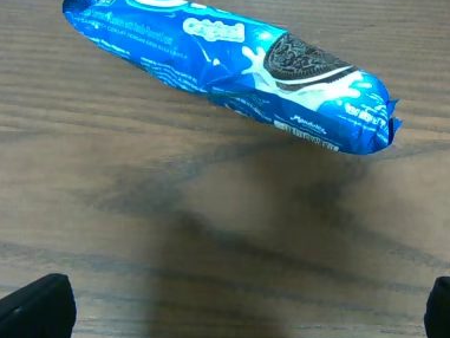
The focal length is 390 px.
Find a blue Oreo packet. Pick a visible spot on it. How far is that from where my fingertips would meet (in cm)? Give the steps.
Where the fingertips would meet: at (243, 296), depth ≈ 9.5 cm
Blue Oreo packet: at (229, 58), depth ≈ 19.3 cm
Forward = object depth − fingertip depth = 19.3 − 9.5 = 9.8 cm
Right of the fingertips ≈ -0.8 cm
Down from the fingertips ≈ -8.5 cm
Straight-line distance = √(forward² + right² + down²) = √(9.8² + (-0.8)² + (-8.5)²) = 13.0 cm
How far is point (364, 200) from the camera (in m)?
0.204
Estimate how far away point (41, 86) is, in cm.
23.0
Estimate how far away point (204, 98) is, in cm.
22.6
